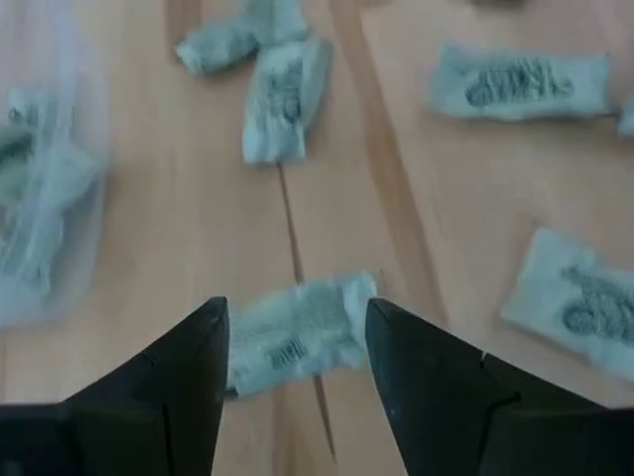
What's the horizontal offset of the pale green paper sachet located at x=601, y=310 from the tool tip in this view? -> I'd say 9.0 cm to the right.
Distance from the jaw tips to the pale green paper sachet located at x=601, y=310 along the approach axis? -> Estimated 1.3 cm.
